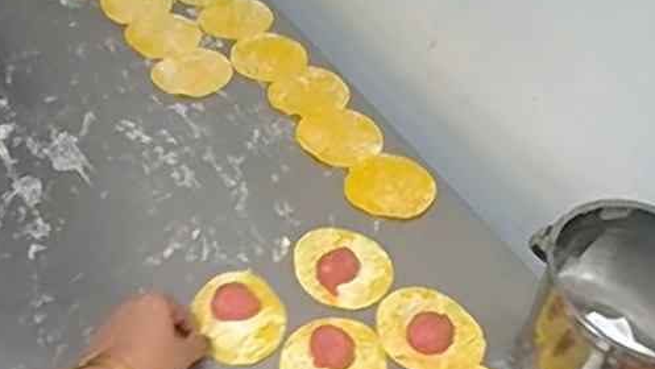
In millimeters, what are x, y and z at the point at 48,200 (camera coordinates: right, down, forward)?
(-258, 15, 693)

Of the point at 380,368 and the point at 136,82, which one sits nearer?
the point at 380,368

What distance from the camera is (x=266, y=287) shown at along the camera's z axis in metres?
0.667

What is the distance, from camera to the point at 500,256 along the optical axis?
728mm

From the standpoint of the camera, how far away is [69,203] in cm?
69.4

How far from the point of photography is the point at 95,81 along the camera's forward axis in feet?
2.599

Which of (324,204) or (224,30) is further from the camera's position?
(224,30)

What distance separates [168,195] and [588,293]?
37.5 cm

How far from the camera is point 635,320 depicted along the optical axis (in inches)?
26.78

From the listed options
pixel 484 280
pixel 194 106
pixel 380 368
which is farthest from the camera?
pixel 194 106

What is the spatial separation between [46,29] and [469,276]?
51.2cm

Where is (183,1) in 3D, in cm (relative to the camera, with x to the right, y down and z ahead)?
(-16.8, -21.3, 88.3)

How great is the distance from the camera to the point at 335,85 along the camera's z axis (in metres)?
0.826

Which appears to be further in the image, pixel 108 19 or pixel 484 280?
pixel 108 19

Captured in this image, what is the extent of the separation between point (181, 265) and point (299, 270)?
10.3 cm

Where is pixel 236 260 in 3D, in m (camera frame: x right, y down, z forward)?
(-0.081, 0.066, 0.679)

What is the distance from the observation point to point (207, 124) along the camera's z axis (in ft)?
2.538

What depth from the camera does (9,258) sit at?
2.141ft

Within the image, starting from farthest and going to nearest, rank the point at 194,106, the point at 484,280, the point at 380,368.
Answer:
the point at 194,106 > the point at 484,280 > the point at 380,368

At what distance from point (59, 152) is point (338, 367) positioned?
0.334m

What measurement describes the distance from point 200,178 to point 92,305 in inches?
6.35

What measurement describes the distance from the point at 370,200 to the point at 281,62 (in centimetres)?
20.1

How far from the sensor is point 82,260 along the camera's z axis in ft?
2.149
